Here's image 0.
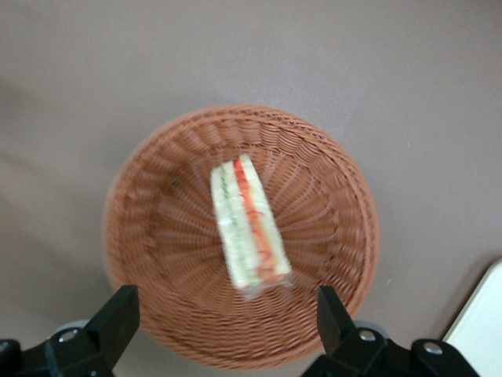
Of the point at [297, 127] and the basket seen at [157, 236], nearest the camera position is the point at [297, 127].
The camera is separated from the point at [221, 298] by 36.9 cm.
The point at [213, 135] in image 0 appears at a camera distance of 32.5 cm.
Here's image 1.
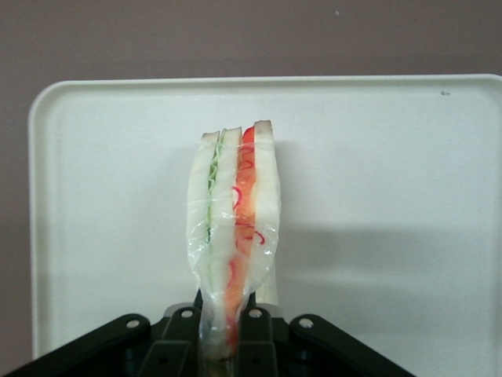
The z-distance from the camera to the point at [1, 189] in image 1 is 25.8 cm.
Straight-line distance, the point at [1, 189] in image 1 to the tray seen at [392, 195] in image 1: 32.3 cm.
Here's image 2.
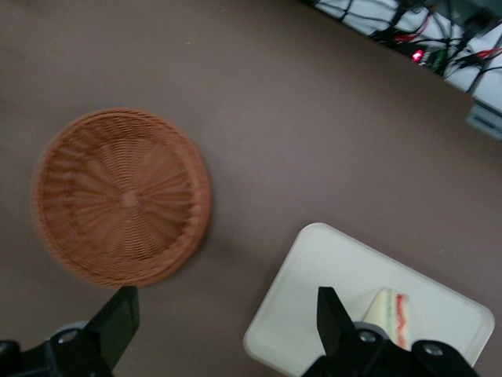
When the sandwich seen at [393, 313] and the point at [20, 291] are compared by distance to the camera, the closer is the sandwich seen at [393, 313].
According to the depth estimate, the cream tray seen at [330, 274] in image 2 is 53.9 cm from the camera.
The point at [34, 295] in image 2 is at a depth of 54.9 cm.
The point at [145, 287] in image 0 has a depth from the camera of 34.8 cm.
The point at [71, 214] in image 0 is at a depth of 37.0 cm.
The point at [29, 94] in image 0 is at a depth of 34.9 cm.
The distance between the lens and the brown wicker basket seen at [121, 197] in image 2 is 53.3 cm.
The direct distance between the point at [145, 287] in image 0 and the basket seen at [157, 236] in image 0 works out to 6.0 cm.
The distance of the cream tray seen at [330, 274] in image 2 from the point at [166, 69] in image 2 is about 46.8 cm.
